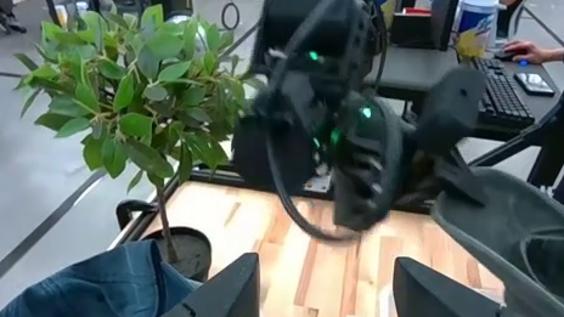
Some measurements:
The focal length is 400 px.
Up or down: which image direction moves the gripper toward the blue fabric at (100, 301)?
down
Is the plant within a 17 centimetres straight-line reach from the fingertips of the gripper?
nope
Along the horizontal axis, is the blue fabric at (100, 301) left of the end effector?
yep
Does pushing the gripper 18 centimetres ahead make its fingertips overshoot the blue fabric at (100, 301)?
nope
